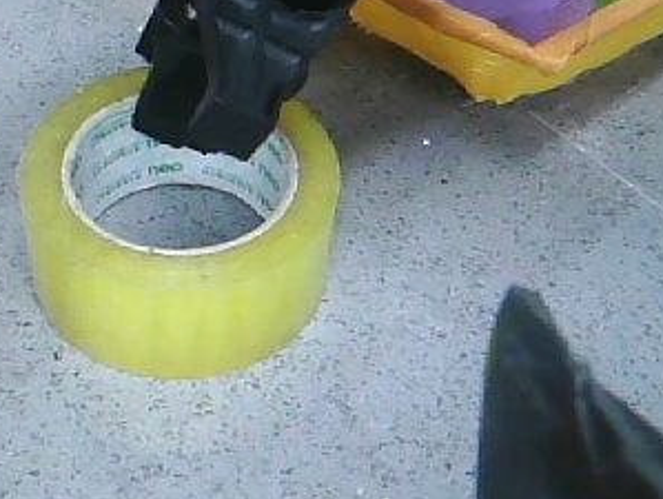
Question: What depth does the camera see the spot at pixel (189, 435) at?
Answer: 36.0 cm

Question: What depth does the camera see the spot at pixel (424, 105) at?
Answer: 47.8 cm

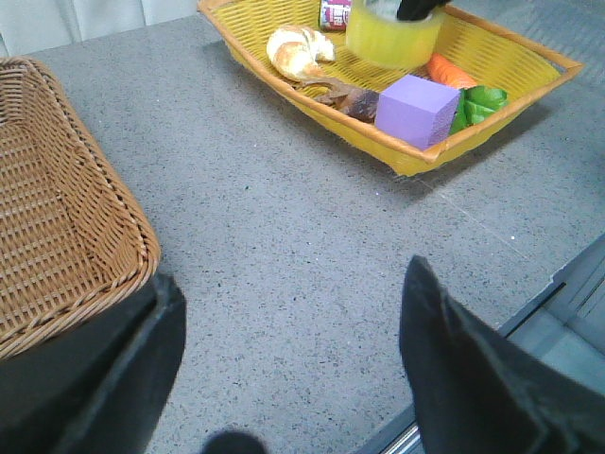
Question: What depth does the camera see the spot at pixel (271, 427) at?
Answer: 30.0 cm

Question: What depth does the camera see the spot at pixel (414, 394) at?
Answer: 10.4 cm

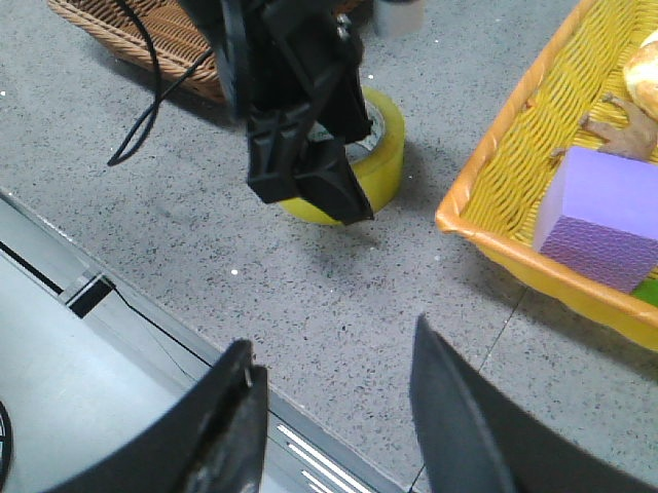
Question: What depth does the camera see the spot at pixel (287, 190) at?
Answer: 26.3 cm

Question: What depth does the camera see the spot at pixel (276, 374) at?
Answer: 32.3 cm

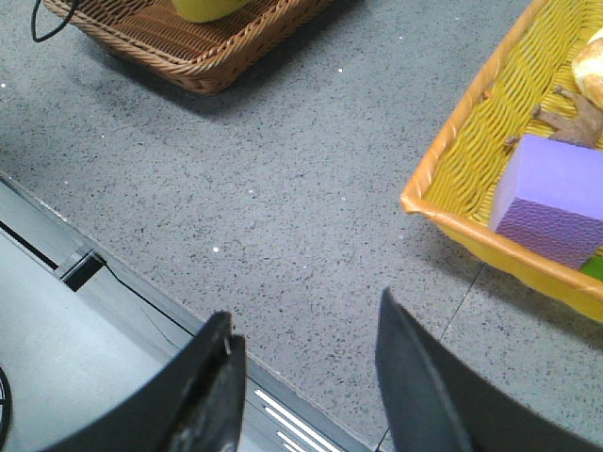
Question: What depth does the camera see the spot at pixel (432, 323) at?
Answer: 32.2 cm

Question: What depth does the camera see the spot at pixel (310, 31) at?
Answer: 53.1 cm

